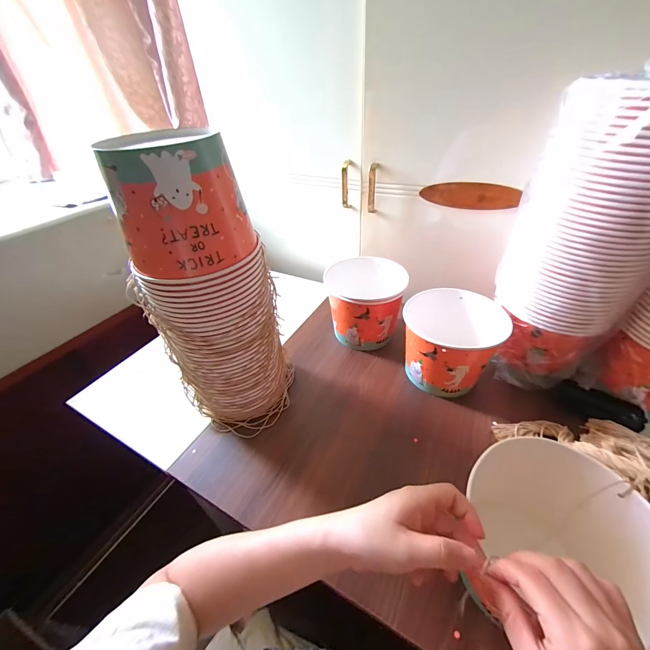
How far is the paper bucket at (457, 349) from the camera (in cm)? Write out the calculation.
Opposite edges: (404, 330), (512, 330)
Real size ≈ 19.6 cm
Apparent size = 512 - 404 = 108 px
Focal length ≈ 300 px
Depth = focal length · real size / apparent size = 300 · 19.6 / 108 = 54.4 cm
